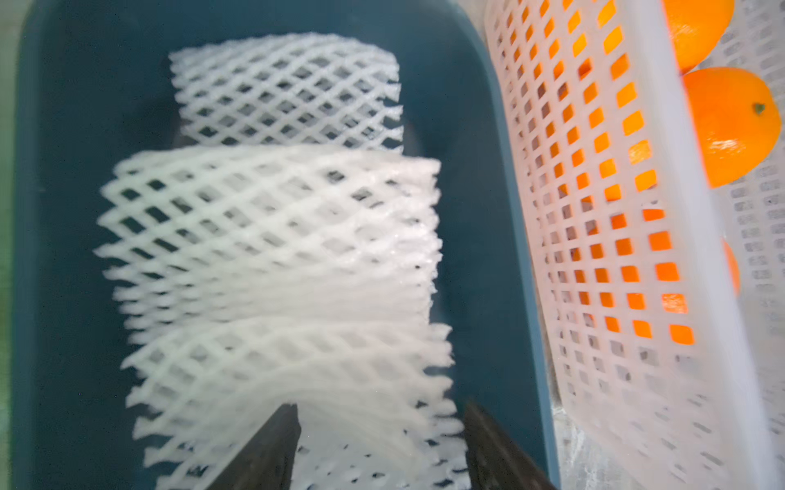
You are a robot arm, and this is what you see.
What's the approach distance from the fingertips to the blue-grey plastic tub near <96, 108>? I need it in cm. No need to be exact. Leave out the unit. 4
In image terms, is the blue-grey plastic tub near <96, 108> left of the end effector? yes
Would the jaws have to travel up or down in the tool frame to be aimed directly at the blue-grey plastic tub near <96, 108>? up
